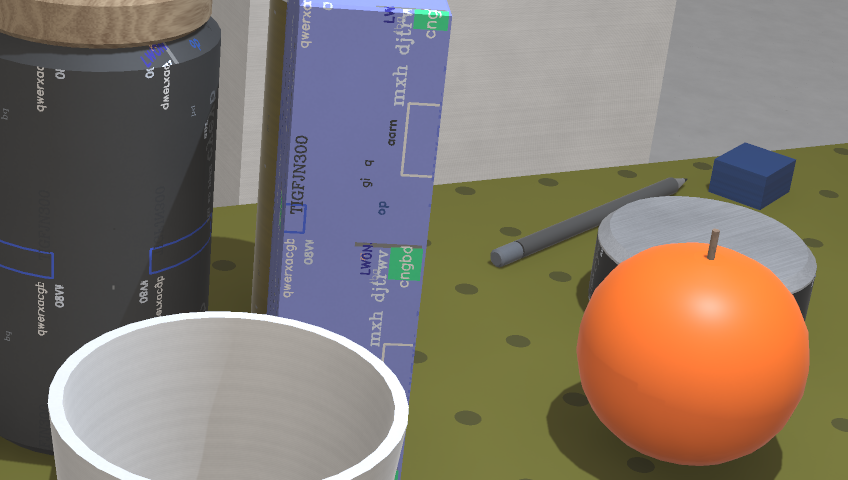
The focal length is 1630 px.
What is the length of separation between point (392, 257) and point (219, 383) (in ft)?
0.249

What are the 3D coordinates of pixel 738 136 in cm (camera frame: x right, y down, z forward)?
(59.1, -19.4, 306.0)

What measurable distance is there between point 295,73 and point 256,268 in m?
0.182

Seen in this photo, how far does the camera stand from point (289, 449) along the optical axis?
1.282 ft

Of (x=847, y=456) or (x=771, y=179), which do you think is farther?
(x=771, y=179)

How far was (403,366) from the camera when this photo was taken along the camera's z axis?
1.509 ft

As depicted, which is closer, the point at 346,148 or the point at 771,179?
the point at 346,148

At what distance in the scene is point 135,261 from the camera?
1.592 ft

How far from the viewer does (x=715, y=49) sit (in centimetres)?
352.1

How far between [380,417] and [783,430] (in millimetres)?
252

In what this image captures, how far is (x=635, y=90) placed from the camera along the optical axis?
6.462 ft

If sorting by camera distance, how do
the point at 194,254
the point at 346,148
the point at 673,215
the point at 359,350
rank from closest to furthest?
the point at 359,350 < the point at 346,148 < the point at 194,254 < the point at 673,215

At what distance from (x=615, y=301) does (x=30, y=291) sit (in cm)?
18.4

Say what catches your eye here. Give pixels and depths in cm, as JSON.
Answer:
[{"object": "pen", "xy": [578, 223], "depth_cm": 70.0}]

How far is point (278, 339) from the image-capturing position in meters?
0.383

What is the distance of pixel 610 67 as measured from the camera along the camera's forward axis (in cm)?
193.8

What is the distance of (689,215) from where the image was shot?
648 mm

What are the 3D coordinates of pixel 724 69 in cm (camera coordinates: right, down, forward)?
(62.9, -35.7, 340.6)
